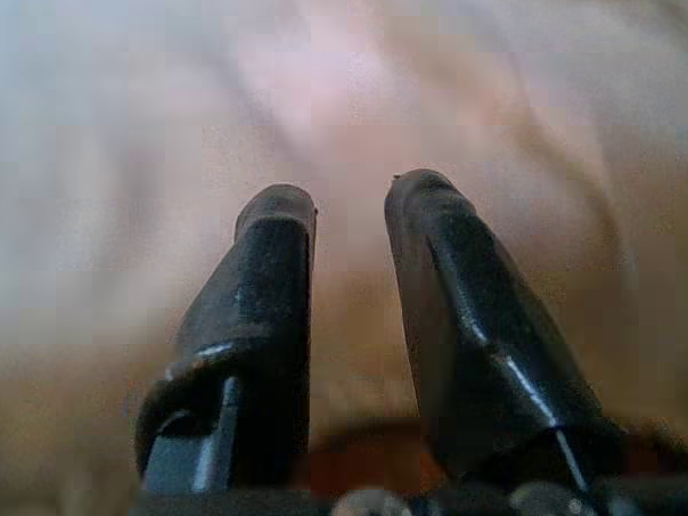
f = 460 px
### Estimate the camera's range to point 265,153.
146 mm

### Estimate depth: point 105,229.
140 mm

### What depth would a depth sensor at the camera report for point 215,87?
158 mm

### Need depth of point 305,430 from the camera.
70 mm

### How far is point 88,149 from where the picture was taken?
153 mm

